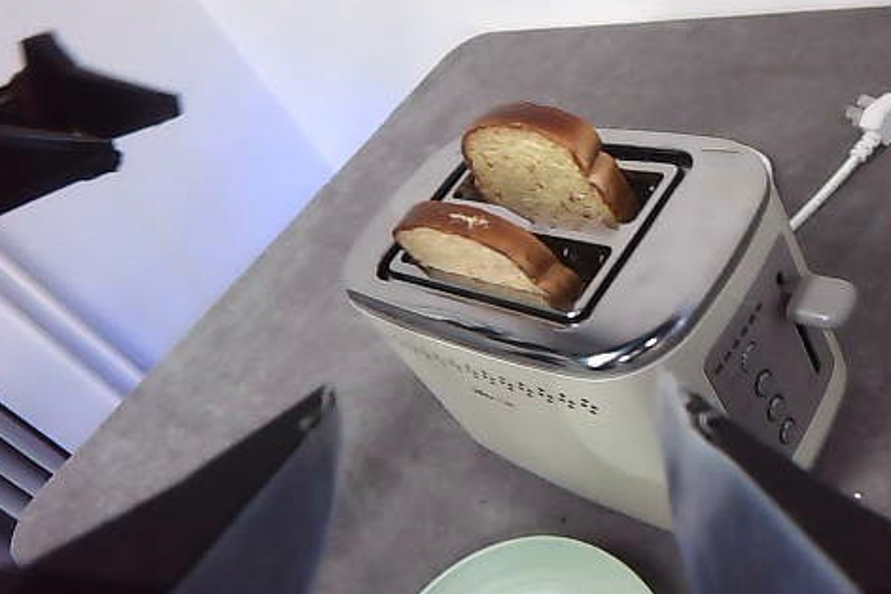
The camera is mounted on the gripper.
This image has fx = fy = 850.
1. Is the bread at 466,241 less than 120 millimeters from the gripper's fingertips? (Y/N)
N
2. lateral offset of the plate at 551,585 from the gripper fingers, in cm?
right 2.8 centimeters
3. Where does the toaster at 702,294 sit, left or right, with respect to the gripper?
right
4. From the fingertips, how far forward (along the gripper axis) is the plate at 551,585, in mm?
approx. 282 millimeters
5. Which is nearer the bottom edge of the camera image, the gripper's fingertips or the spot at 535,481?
the spot at 535,481
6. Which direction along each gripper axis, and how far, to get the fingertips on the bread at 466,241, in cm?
left 1.8 centimeters, then down 7.6 centimeters, then forward 27.0 centimeters
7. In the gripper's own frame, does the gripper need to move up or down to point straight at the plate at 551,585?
down
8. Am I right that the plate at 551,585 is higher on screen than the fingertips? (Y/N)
N
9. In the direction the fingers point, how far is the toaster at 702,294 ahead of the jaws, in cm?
approx. 22.5 centimeters
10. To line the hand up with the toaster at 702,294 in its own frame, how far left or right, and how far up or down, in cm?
right 8.7 centimeters, then down 8.3 centimeters
